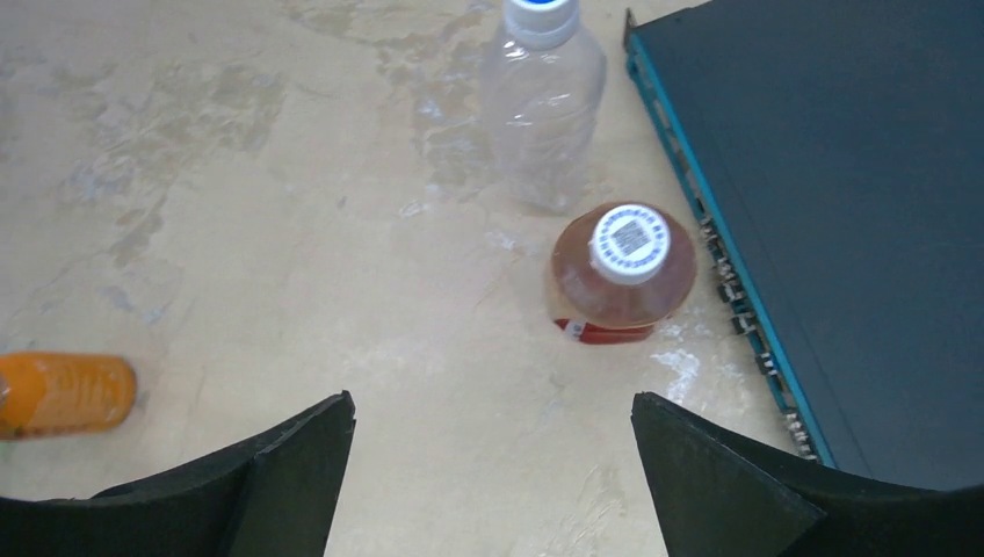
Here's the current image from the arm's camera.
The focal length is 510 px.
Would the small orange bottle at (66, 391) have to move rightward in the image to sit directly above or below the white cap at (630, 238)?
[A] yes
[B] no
A
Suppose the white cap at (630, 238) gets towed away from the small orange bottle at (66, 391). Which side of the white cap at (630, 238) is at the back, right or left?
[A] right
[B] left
B
